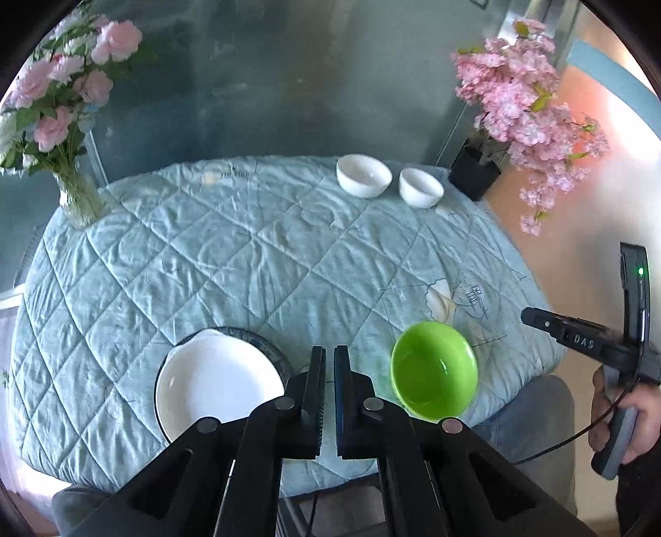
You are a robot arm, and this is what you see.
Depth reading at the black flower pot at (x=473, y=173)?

540mm.

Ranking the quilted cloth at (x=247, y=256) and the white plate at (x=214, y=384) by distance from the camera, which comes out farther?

The quilted cloth.

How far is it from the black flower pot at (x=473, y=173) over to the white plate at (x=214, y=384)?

711mm.

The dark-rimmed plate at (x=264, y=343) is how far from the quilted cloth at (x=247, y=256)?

143mm.

